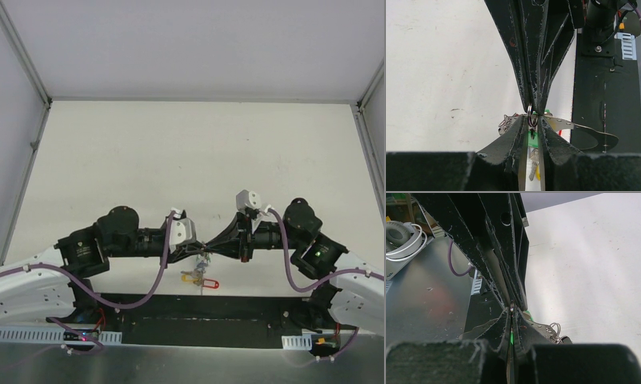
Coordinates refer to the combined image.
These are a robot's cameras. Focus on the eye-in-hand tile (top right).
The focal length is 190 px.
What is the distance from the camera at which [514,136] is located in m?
0.098

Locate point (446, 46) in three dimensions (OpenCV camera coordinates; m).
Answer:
(-0.158, -0.117, 0.463)

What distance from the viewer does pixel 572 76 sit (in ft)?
1.254

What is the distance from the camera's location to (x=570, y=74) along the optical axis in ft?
1.264

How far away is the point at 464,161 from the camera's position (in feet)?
0.112

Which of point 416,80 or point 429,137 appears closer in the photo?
point 429,137

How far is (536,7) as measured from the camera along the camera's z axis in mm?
111

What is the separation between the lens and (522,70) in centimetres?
12.9

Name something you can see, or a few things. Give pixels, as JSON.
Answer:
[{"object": "green-tagged key", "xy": [533, 136]}]

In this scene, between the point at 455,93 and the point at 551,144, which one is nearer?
the point at 551,144

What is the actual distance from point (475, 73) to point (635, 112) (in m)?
0.335

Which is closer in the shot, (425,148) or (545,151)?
(545,151)

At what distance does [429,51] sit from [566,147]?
460 mm

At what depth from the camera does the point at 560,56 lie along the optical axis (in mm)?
157

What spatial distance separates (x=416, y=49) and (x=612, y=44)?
17.76 inches

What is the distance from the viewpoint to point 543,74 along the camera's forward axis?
142 millimetres

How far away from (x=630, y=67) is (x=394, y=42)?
21.81 inches

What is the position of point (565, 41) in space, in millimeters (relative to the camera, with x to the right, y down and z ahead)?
(45, -46, 157)
